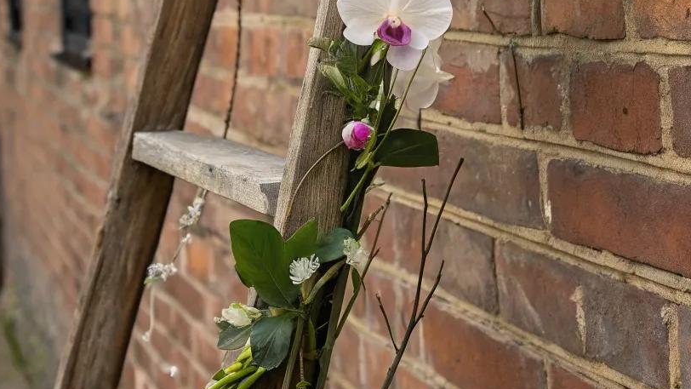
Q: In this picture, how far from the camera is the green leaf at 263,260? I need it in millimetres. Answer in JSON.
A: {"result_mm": 1136}
